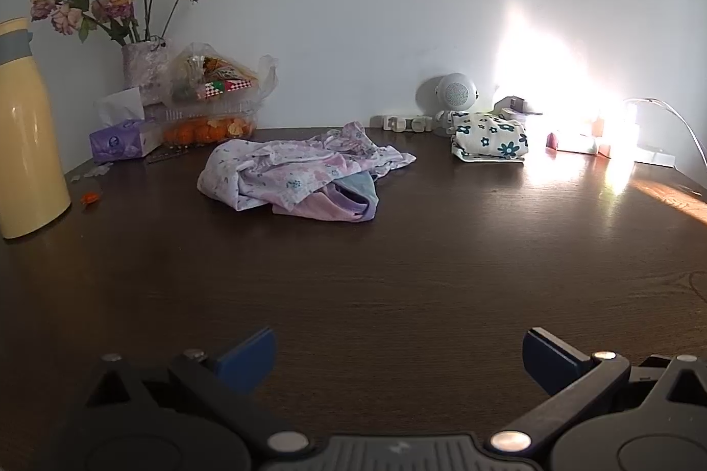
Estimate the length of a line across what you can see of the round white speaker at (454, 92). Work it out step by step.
Real size ≈ 8.3 cm
Endpoints: (435, 92), (477, 92)
Size in pixels = 477 - 435 = 42 px
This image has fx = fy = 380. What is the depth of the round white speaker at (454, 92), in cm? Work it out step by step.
Distance from the camera = focal length · real size / size in pixels = 380 · 8.3 / 42 = 75.1 cm
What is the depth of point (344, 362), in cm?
23.5
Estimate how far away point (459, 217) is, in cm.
42.5
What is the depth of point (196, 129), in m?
0.64
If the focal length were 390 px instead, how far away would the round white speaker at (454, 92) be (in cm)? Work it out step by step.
Distance from the camera = focal length · real size / size in pixels = 390 · 8.3 / 42 = 77.1 cm
